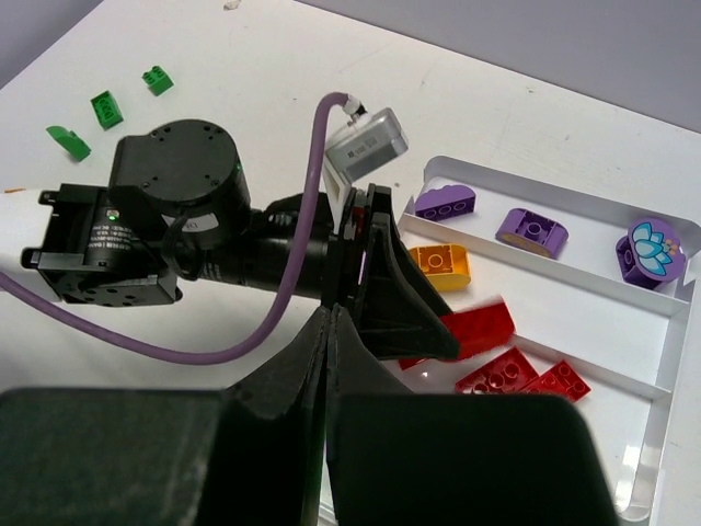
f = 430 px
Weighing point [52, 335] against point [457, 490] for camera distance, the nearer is point [457, 490].
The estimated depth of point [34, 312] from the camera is 51.6 cm.
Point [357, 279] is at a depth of 27.9 cm.
